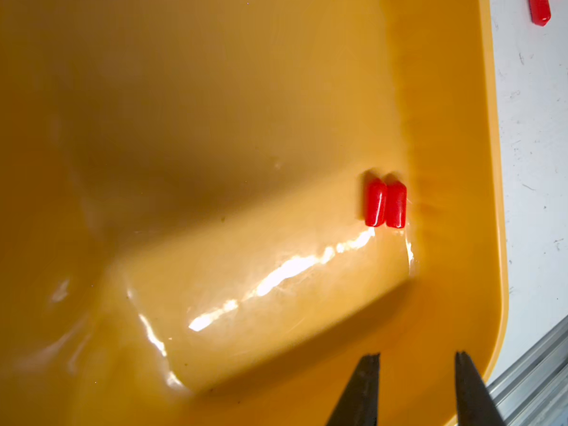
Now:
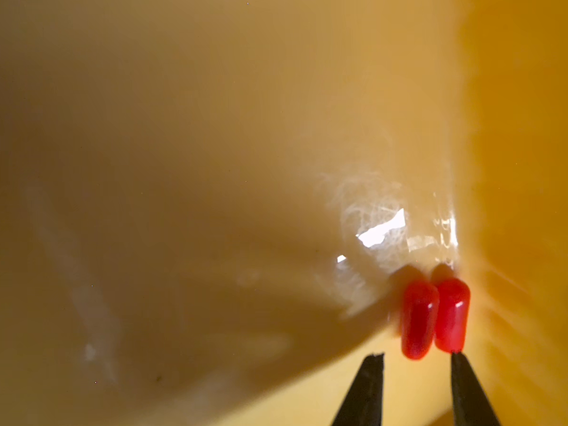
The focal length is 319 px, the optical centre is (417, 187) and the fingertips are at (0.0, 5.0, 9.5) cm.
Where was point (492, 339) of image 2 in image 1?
[424, 223]
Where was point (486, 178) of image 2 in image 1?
[410, 116]
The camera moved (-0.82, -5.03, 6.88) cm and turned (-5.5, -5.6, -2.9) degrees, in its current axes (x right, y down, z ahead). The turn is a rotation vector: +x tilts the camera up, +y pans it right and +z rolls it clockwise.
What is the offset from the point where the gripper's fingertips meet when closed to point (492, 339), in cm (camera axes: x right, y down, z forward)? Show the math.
In image 1: (424, 223)
Lens distortion: small
With the camera's turn undone = (424, 223) rotated by (5.5, 5.6, 2.9) degrees = (454, 193)
Shift in y = 193 - 339 = -146 px
Pixels from centre = 193 - 187 = 6 px
Depth = (focal length * move down - pixels from centre * move ahead) / shift = (319 * (-5.03) - 6 * 6.88) / (-146) = (-1604.57 - 41.28) / (-146) = -1645.85 / (-146) = 11.3 cm
Right of the camera ~ 2.6 cm
Down from the camera ~ 5.0 cm
From the fingertips = (right, down, depth) - fingertips = (2.6, 5.0, 11.3) - (0.0, 5.0, 9.5) = (2.6, 0.0, 1.8) cm
Is that point where the fingertips would close? no
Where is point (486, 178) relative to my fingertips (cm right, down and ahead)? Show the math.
In image 1: (410, 116)
Lens distortion: small, but non-square pixels can throw off triangulation
Depth by eye ~ 9.5 cm
Right of the camera = (x - centre x) * depth / focal length = (486 - 417) * 9.5 / 319 = 2.1 cm
Down from the camera = (y - centre y) * depth / focal length = (178 - 187) * 9.5 / 319 = -0.3 cm
From the fingertips = (right, down, depth) - fingertips = (2.1, -0.3, 9.5) - (0.0, 5.0, 9.5) = (2.1, -5.3, 0.0) cm
Is that point where the fingertips would close? no
